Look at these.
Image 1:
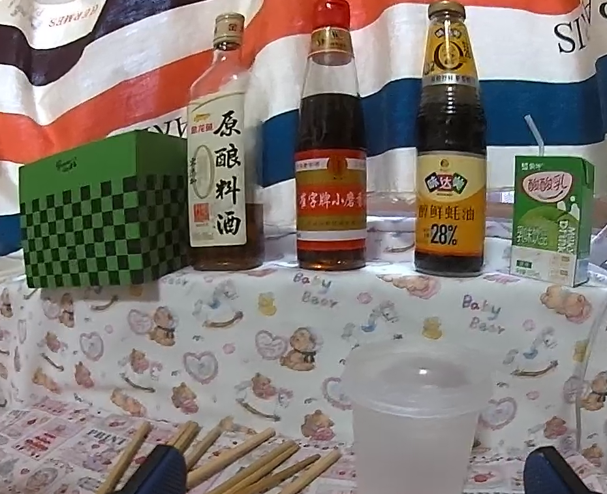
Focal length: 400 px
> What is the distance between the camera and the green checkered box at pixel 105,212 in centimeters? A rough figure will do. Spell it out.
Thirty-two centimetres
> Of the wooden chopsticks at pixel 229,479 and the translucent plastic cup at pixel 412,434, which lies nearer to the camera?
The translucent plastic cup
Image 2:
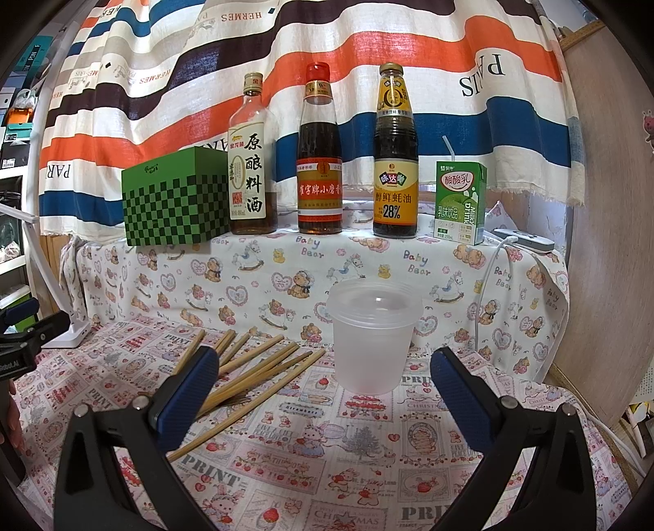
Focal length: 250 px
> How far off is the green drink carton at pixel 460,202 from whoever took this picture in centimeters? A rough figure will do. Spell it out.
Twenty-eight centimetres
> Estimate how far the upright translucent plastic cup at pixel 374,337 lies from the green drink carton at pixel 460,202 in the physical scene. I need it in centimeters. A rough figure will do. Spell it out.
Twenty-one centimetres
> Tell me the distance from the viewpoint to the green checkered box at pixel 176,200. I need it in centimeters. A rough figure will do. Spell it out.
Twenty-eight centimetres
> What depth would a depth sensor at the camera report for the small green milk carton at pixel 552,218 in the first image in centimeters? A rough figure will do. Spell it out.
Twenty-eight centimetres
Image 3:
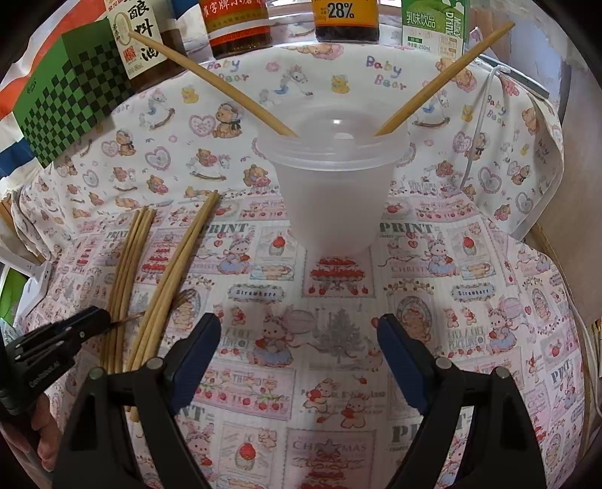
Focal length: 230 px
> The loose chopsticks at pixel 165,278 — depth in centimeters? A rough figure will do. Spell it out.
Eighteen centimetres
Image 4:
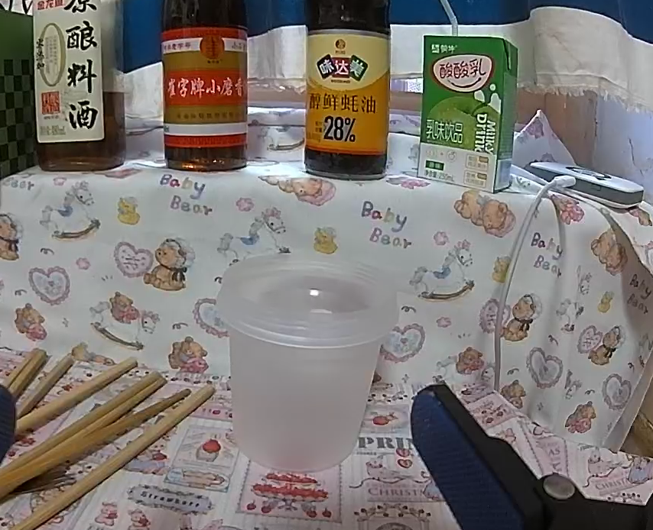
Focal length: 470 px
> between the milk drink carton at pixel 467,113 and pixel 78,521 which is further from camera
The milk drink carton at pixel 467,113
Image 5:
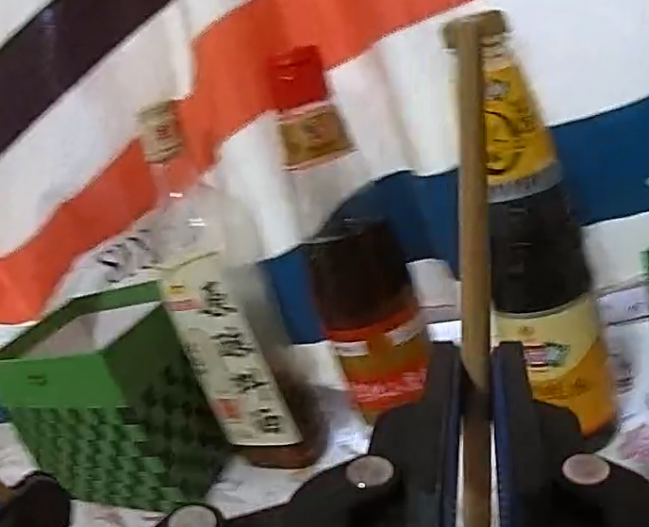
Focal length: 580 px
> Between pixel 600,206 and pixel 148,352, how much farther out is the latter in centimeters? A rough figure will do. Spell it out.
Eight centimetres
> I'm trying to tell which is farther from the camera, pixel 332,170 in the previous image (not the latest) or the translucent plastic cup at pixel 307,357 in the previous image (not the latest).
Pixel 332,170 in the previous image (not the latest)
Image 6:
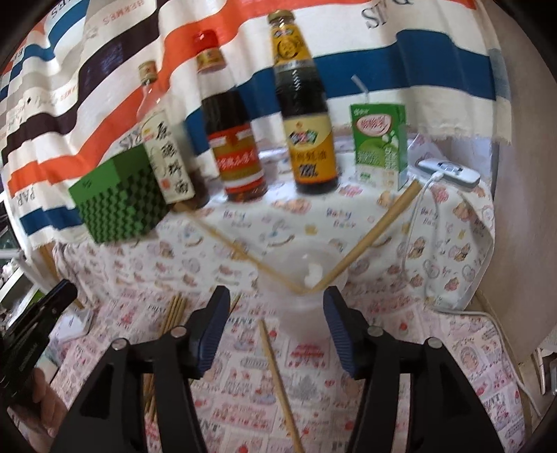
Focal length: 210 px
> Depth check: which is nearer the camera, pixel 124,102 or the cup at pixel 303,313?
The cup at pixel 303,313
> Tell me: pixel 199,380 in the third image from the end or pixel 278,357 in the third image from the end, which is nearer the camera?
Pixel 278,357 in the third image from the end
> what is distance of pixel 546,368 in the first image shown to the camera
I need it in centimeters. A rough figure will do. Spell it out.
Twenty-six centimetres
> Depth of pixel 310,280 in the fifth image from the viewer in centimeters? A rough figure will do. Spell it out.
Thirty-four centimetres
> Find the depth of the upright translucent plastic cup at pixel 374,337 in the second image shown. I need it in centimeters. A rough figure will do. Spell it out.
Twenty-one centimetres
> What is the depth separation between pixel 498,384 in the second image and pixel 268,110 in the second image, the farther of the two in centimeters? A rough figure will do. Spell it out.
Nine centimetres
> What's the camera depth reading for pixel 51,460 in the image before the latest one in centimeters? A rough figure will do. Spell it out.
Forty-two centimetres
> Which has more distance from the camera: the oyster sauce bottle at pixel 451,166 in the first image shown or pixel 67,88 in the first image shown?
Pixel 67,88 in the first image shown
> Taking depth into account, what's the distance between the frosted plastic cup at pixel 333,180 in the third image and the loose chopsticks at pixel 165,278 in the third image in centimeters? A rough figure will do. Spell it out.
Sixteen centimetres
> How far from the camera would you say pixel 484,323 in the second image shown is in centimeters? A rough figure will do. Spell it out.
Twenty-nine centimetres
